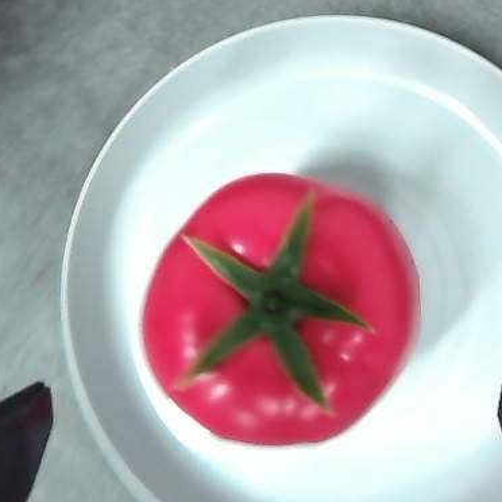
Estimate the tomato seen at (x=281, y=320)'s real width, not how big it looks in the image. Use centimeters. about 6.9 cm
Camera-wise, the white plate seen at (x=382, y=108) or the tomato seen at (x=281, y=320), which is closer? the tomato
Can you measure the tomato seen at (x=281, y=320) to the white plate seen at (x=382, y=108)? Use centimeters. about 10.0 cm
